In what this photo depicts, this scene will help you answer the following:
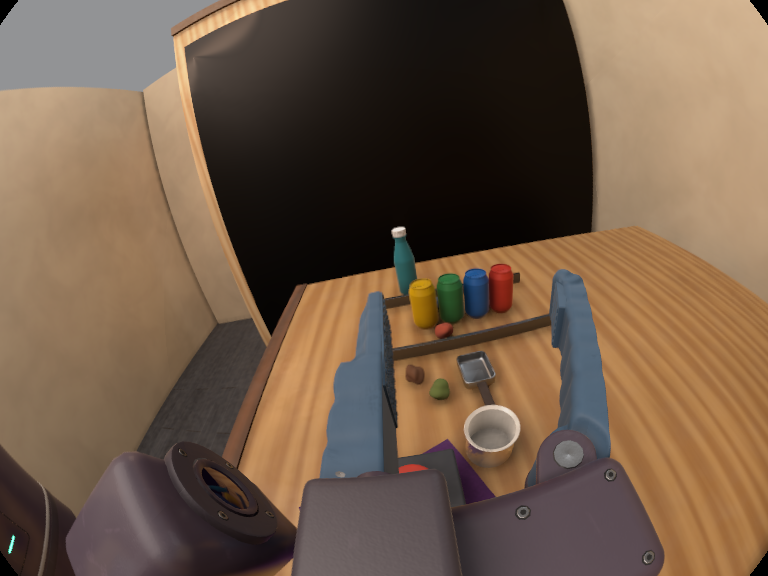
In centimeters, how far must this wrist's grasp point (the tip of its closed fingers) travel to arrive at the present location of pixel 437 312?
41.9

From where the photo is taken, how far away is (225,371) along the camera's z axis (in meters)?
1.868

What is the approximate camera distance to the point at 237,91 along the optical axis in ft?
3.195

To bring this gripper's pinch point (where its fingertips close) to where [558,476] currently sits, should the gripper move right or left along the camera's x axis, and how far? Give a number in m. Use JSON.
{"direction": "right", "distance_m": 0.048}

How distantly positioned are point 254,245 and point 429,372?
1.196 m

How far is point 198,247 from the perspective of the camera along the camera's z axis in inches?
86.86

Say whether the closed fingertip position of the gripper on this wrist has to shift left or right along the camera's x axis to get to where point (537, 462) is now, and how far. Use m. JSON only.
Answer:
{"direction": "right", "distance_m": 0.048}

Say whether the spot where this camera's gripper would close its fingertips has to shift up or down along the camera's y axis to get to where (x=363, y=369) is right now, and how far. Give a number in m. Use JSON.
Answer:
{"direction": "down", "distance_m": 0.020}

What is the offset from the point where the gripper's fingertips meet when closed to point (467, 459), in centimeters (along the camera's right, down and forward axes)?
(11.3, 22.0, 12.3)

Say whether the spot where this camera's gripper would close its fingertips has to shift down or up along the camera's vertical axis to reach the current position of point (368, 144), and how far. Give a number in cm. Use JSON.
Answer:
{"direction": "up", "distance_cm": 66.2}

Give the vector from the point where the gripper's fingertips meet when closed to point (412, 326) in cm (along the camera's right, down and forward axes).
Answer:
(6.2, 7.0, 42.9)

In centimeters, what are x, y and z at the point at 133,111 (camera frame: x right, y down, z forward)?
(-221.4, -156.0, 140.5)

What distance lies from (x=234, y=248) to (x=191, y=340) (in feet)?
4.739

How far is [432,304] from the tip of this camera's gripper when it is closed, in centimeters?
38.9

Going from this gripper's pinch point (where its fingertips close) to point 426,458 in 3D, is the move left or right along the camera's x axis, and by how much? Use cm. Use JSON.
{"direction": "right", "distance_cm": 4.9}

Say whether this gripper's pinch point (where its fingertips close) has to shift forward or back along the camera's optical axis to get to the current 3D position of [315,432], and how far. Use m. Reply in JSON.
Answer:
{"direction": "forward", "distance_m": 0.213}

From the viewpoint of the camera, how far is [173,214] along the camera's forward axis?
6.688 ft

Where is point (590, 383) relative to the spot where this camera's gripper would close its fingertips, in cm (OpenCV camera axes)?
(7.9, 2.1, -11.7)

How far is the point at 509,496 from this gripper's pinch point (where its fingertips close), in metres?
0.156

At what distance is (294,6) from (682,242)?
6.738ft
